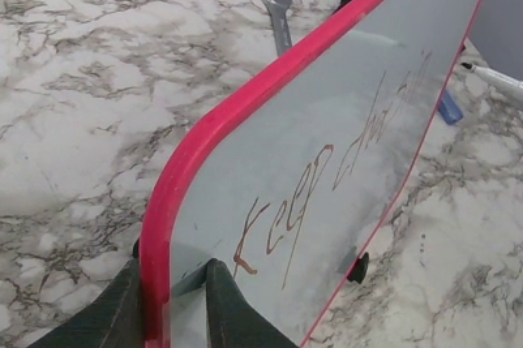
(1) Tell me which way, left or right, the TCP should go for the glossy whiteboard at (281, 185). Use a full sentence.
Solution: Relative to the end effector, the glossy whiteboard at (281, 185) falls on the right.
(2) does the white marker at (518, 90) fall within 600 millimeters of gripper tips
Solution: yes
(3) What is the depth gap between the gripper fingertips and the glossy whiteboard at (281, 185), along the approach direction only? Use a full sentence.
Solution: The along-axis distance from the fingertips to the glossy whiteboard at (281, 185) works out to 0.034 meters.
